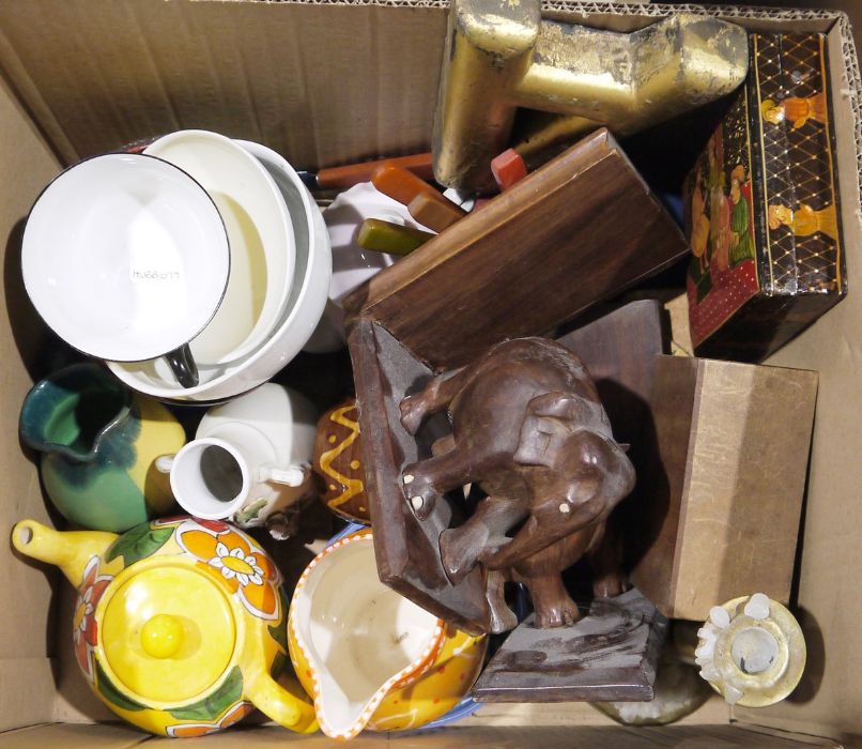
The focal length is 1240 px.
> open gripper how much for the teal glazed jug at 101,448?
3.3 inches
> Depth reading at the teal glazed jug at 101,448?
23.1 inches
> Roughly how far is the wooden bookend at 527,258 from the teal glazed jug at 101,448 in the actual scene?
8.7 inches
